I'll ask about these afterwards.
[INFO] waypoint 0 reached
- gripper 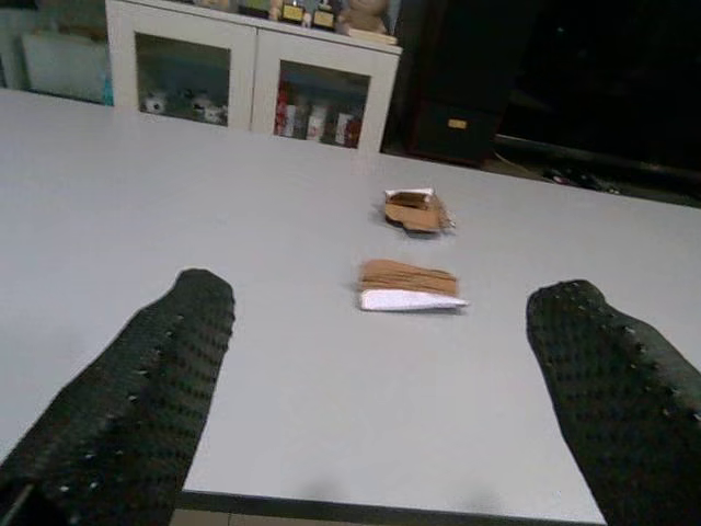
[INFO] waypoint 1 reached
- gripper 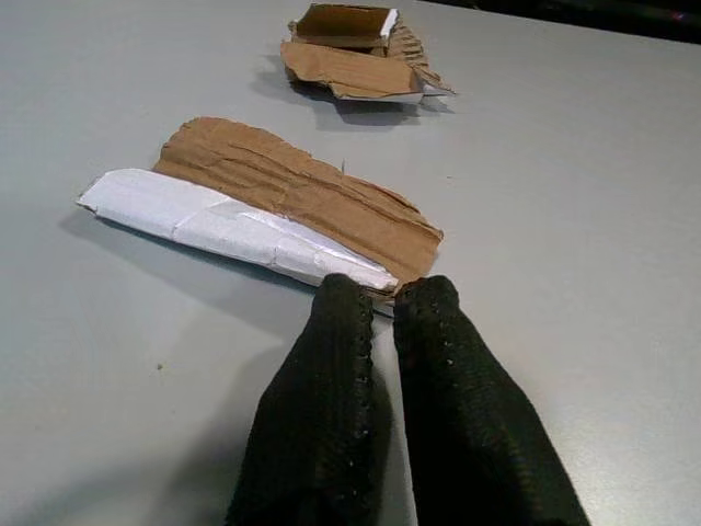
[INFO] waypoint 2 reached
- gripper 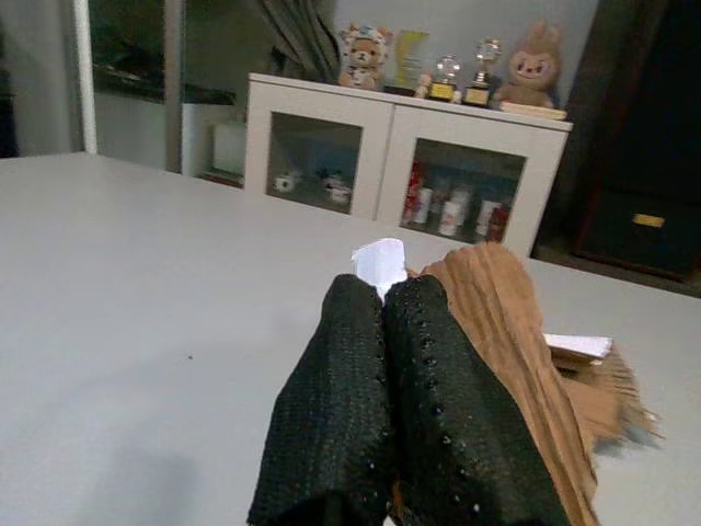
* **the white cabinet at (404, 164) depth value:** 0.98 meters
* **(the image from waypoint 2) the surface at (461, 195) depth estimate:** 1.01 meters
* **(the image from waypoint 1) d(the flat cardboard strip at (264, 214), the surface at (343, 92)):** 0.10 meters
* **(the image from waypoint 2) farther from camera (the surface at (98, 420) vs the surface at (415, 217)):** the surface at (415, 217)
